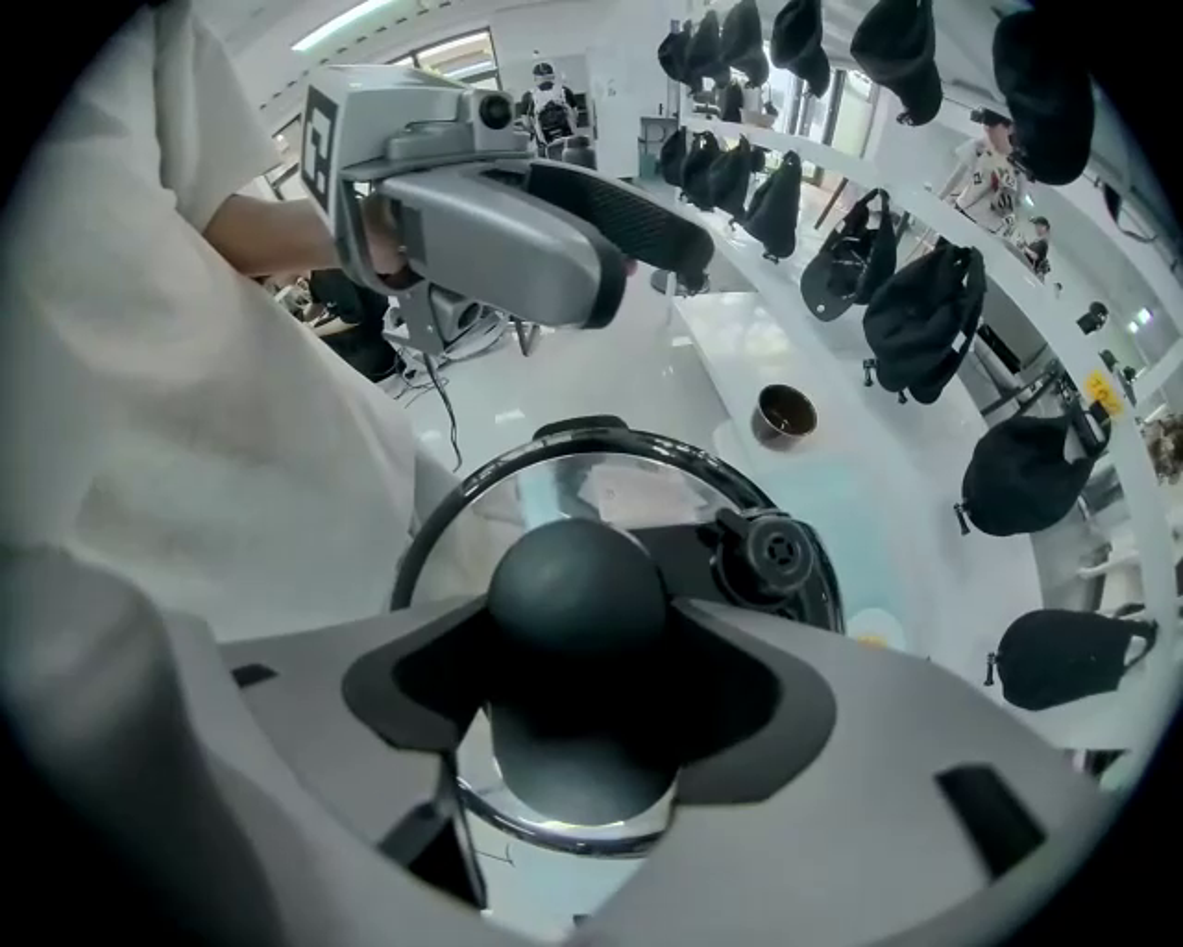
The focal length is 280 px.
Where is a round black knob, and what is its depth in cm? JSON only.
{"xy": [566, 563], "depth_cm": 9.6}
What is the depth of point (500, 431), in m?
1.281
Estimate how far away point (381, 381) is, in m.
1.410
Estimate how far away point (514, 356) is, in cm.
148.6
